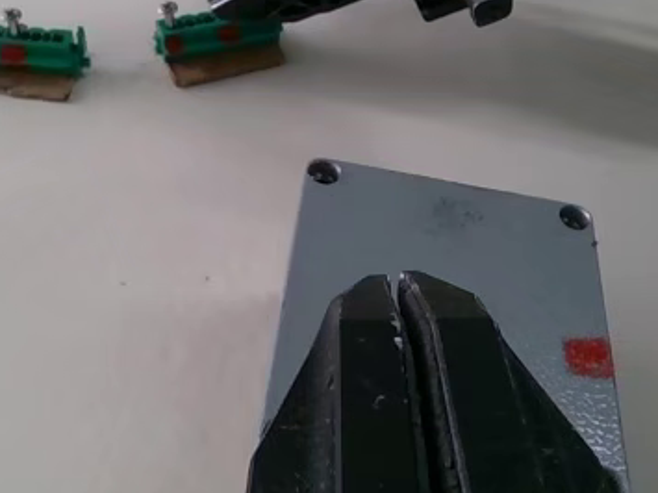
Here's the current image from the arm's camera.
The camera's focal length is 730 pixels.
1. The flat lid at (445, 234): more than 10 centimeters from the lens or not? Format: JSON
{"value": true}
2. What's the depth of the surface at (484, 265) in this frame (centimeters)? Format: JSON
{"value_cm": 16.2}
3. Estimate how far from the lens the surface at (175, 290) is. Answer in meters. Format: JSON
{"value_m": 0.218}
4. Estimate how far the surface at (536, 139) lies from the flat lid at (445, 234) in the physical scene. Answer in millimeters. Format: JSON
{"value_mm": 127}
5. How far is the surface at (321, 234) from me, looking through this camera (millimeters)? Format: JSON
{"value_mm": 162}
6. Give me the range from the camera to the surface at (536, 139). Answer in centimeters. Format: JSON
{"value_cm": 27.5}
